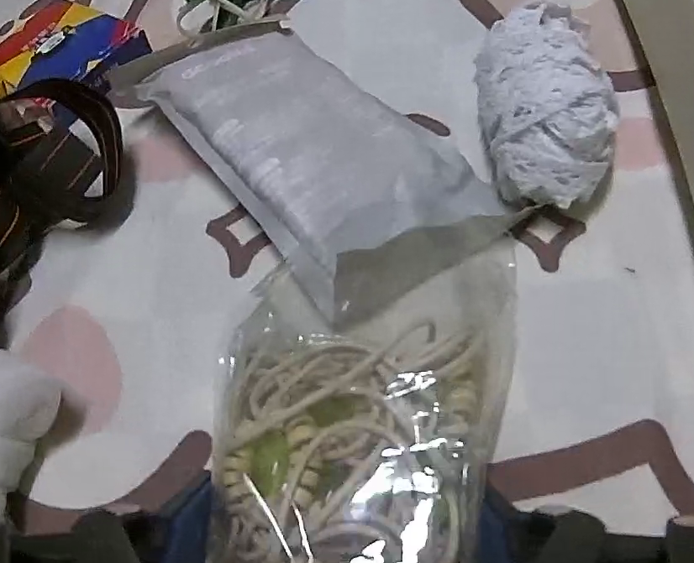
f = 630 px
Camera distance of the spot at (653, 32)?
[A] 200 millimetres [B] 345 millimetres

[A] 200 millimetres

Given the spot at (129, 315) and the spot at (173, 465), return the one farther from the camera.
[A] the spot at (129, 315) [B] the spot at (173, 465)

[A] the spot at (129, 315)

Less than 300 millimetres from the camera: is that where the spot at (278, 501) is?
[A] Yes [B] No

[A] Yes

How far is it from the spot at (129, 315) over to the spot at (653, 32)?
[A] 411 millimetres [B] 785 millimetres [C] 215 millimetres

[C] 215 millimetres

